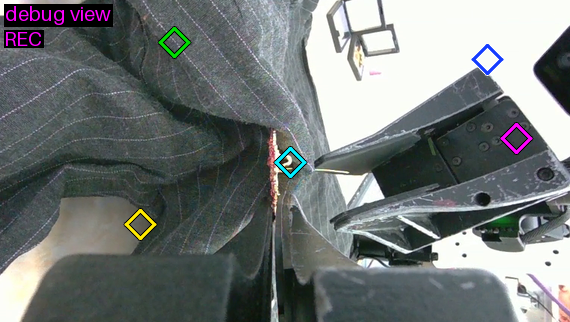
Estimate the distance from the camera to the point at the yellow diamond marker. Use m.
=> approximately 0.225 m
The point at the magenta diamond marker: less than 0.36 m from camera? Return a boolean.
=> true
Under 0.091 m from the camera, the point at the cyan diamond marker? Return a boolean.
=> false
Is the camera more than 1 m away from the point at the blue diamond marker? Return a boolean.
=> false
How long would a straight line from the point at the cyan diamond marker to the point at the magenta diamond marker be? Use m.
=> approximately 0.138 m
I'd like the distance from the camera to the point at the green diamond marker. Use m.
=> approximately 0.139 m
